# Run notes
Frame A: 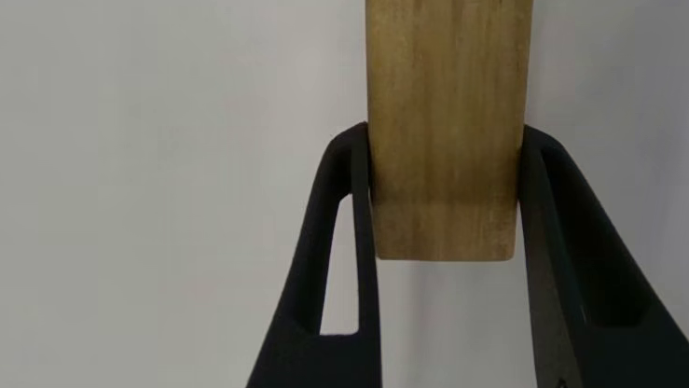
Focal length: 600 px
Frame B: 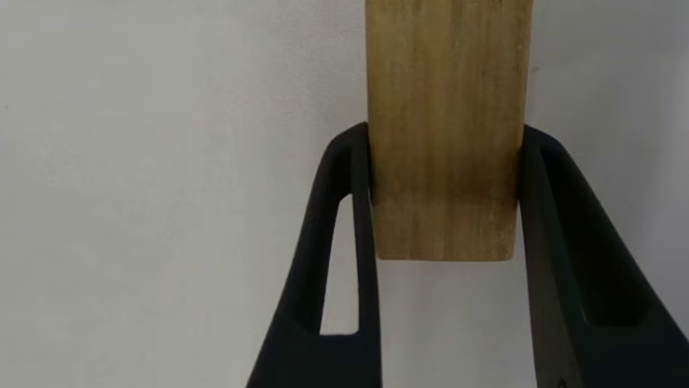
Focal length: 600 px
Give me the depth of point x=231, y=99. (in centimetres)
14.2 cm

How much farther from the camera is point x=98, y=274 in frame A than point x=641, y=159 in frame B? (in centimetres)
8.2 cm

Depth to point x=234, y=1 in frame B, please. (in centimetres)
13.4 cm

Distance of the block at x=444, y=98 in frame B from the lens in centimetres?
10.6 cm

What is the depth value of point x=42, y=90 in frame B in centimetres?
14.9 cm

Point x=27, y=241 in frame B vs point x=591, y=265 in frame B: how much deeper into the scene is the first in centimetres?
7.6 cm

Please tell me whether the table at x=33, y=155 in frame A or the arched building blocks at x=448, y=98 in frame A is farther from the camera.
the table

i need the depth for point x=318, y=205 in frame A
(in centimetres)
10.5 cm

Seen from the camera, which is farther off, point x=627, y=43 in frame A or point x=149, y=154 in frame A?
point x=149, y=154 in frame A

